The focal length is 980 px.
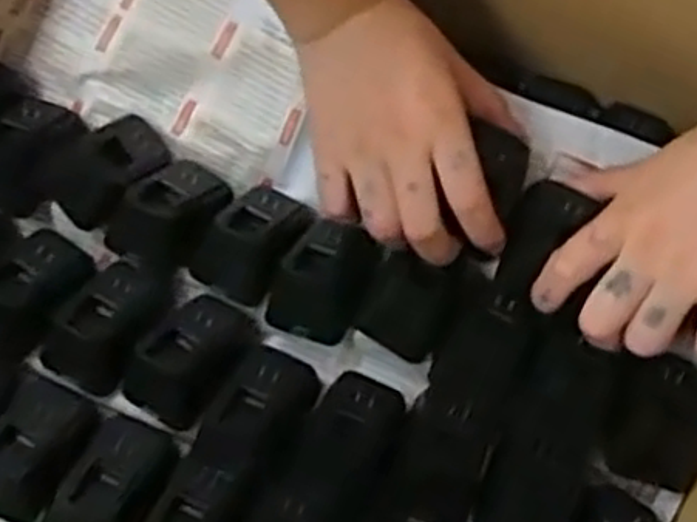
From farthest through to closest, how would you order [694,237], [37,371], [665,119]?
[665,119] > [37,371] > [694,237]

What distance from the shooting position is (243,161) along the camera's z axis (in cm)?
54.5

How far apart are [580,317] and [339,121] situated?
0.486 feet

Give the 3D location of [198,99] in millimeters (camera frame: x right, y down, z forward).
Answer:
(-82, -89, 543)

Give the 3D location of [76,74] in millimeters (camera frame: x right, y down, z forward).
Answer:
(-151, -104, 548)

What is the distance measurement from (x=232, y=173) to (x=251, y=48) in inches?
2.73

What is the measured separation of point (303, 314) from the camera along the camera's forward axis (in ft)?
1.658

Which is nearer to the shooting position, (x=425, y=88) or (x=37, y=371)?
(x=425, y=88)

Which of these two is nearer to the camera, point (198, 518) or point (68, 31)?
point (198, 518)

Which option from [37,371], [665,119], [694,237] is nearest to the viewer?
[694,237]

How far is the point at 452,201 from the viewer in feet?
1.509

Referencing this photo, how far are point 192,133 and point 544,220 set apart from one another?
0.650 ft

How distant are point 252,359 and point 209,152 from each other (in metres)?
0.127

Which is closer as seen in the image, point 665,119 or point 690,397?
point 690,397

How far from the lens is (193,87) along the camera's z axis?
1.781ft

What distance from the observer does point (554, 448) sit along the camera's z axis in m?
0.477

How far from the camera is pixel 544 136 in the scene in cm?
53.7

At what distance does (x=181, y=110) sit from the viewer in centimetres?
54.5

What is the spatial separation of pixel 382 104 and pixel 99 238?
17.7 cm

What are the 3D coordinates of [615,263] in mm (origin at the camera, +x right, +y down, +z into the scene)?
(126, 1, 460)

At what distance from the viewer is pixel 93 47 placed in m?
0.546

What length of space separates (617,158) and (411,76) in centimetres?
13.9

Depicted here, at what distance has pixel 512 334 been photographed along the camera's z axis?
1.597 ft
